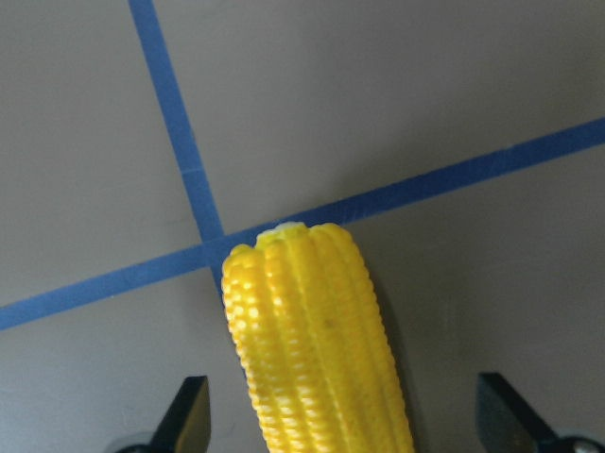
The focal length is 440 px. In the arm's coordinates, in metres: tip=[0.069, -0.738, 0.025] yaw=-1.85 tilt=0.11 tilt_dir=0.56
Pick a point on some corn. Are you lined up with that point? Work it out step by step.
Corn: pixel (307, 330)
Where the gripper would land: (338, 384)
Offset right in the picture ~ -0.009 m
Offset up in the picture ~ 0.027 m
Picture right, in the arm's axes = (cos(yaw), sin(yaw)) = (cos(-1.85), sin(-1.85)) = (-0.276, -0.961)
Picture up, in the arm's axes = (-sin(yaw), cos(yaw)) = (0.961, -0.276)
Move = offset right * picture right + offset up * picture up = -0.009 * (-0.276, -0.961) + 0.027 * (0.961, -0.276) = (0.028, 0.001) m
Target = tip + move = (0.069, -0.738) + (0.028, 0.001) = (0.097, -0.737) m
Length of the move = sqrt(0.028**2 + 0.001**2) = 0.028 m
Lined up (within 0.02 m)? 0.028 >= 0.02, so no
